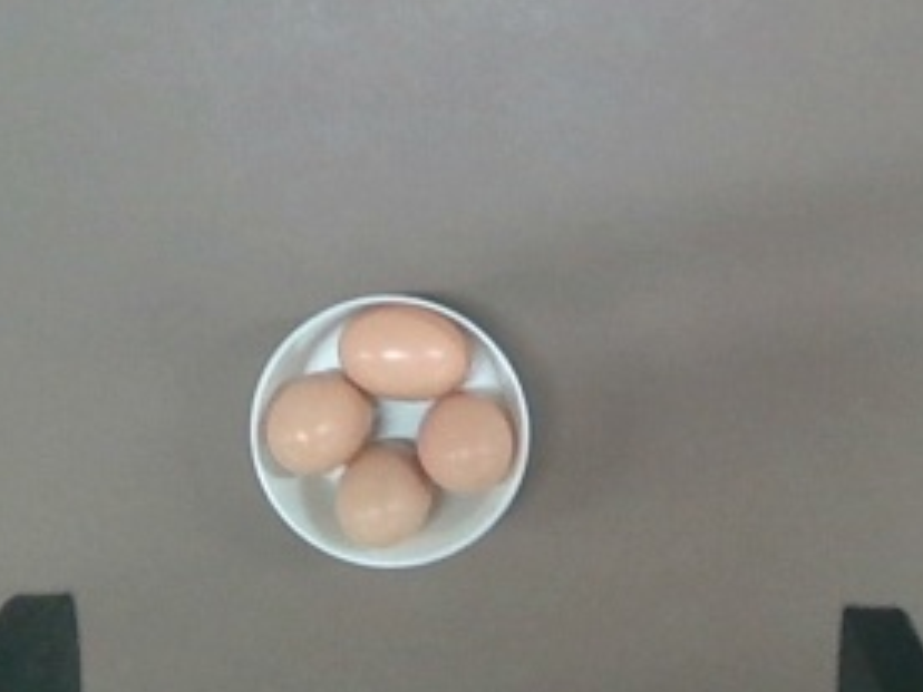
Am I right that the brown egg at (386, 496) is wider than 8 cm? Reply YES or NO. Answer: NO
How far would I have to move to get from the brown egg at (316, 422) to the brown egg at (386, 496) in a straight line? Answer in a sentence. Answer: The brown egg at (386, 496) lies at a distance from the brown egg at (316, 422) of about 4.3 cm.
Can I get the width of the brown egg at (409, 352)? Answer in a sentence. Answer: The real-world width of the brown egg at (409, 352) is close to 5.4 cm.
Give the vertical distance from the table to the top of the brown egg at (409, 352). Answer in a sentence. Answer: The top of the brown egg at (409, 352) is 4.7 cm above the table.
